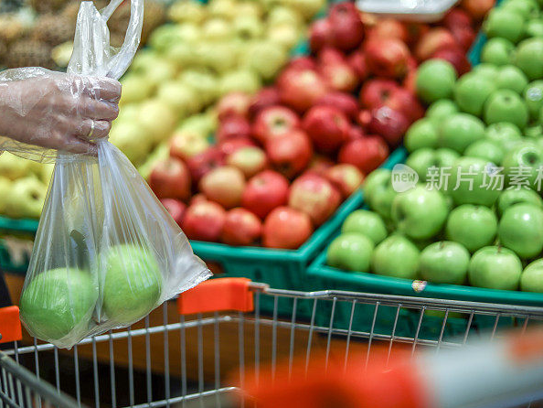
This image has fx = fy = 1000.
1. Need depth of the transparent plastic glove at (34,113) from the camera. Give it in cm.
99.0 cm
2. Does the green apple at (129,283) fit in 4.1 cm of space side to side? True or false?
false
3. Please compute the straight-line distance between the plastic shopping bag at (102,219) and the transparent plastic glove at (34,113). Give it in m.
0.130 m
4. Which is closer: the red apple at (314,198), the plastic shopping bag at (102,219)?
the plastic shopping bag
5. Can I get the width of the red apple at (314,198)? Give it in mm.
76 mm
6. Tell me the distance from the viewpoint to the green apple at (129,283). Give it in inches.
39.7 in
